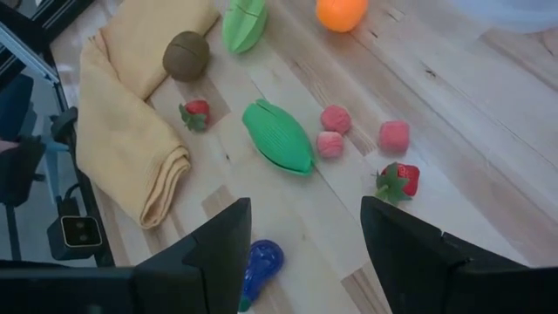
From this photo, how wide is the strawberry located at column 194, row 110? About 1.3 inches.
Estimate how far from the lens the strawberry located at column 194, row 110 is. About 13.3 inches.
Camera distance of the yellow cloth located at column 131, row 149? About 14.6 inches.
